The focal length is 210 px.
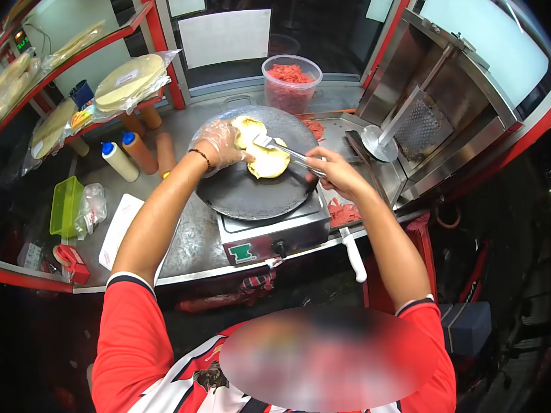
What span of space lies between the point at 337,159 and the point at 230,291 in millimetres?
968

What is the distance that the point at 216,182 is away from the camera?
0.504 meters

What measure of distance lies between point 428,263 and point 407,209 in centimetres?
25.2

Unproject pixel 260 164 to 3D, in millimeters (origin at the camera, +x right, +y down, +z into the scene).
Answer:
(-34, -97, 483)

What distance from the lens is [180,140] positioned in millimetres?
701

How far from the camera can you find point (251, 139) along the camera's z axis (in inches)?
19.48

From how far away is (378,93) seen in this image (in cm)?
70.2

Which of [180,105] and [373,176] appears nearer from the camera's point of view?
[373,176]

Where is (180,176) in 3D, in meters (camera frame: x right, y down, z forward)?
(-0.171, -0.054, 0.353)

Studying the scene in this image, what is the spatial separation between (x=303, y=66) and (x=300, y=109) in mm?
186

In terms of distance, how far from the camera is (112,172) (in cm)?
65.5

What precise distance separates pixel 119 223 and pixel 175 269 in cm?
27.6

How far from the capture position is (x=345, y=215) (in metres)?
0.589

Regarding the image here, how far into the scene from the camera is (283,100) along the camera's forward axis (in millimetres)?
673

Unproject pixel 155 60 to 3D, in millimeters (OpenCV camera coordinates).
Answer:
(-323, -404, 407)

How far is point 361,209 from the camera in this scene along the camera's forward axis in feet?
1.260

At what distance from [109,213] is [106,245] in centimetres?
11.8

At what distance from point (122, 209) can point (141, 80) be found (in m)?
0.454

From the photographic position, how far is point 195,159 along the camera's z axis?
0.374 metres
